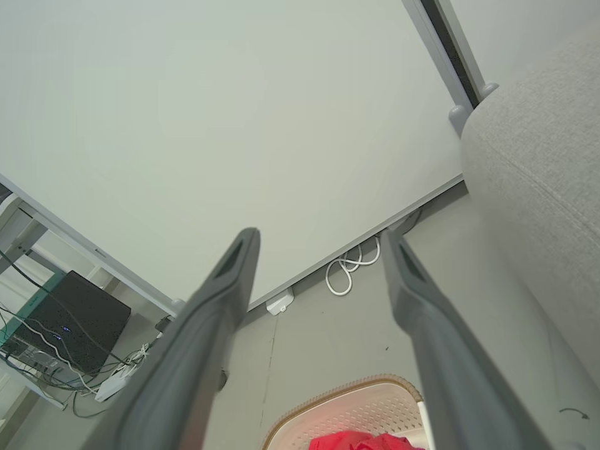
> What's the distance to the point at x=56, y=271 from the camera position in cm? Just the number.
202.2
> What's the camera depth reading for the point at x=282, y=370 in cm? Just the number.
80.1
> I want the one farther from the camera, the point at x=185, y=322 or the point at x=215, y=69.
point at x=215, y=69
> Find the distance between the point at x=542, y=107 and the camera. (in cm) Just the number.
29.0
> What's the camera depth reading for the point at x=125, y=124 in cm? Just the number.
69.1
> Length of the straight line joining the point at x=125, y=124 and the point at x=542, y=107 in cm? Just the number.
76.0
> I need to know if the point at x=248, y=85 is closer than 100 cm to the camera. Answer yes or no.
yes
